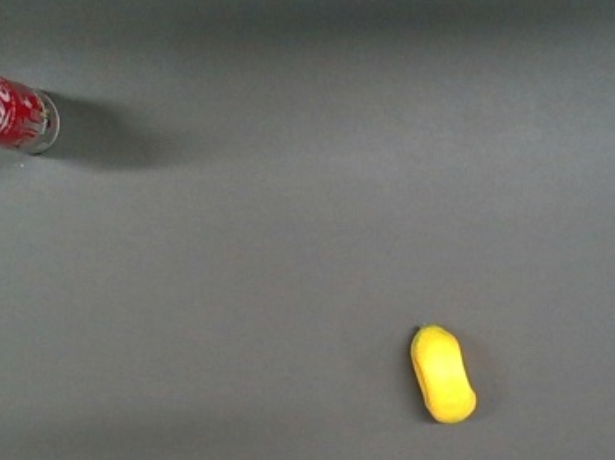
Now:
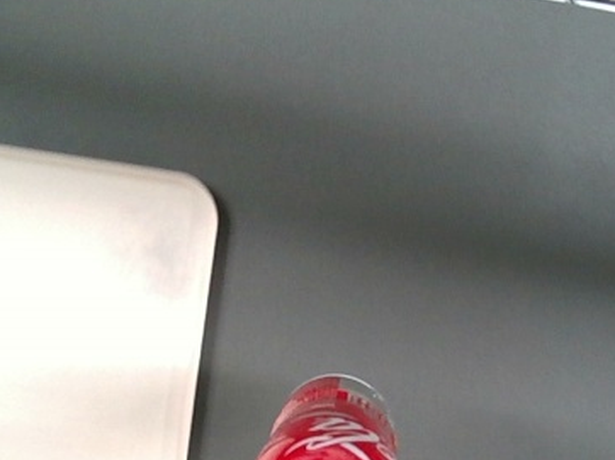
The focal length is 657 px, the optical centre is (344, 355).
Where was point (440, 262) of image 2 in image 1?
[101, 53]
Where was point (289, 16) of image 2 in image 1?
out of view
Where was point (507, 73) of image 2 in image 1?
out of view
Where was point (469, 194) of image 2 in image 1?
out of view
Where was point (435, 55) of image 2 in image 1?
out of view
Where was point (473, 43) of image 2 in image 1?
out of view
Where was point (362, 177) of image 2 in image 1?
out of view
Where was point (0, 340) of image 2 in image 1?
out of view
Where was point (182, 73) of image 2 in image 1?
out of view
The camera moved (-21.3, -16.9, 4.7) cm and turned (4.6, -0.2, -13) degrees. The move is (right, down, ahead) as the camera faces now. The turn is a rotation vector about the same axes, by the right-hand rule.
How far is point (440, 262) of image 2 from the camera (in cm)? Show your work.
Match in image 1: (101, 53)
Lens distortion: small
Without the rotation = (101, 53) rotated by (-4.6, 0.2, 13) degrees = (178, 70)
Parallax in x = 178 - 440 = -262 px
Pixels from centre = 178 - 344 = -166 px
Depth = (focal length * move right - pixels from centre * move ahead) / parallax = (657 * (-21.3) - (-166) * 4.7) / (-262) = (-13994.1 - (-780.2)) / (-262) = -13213.9 / (-262) = 50.4 cm
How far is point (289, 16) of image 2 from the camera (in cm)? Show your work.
Match in image 1: out of view, so can't triangulate
Depth: about 48.3 cm
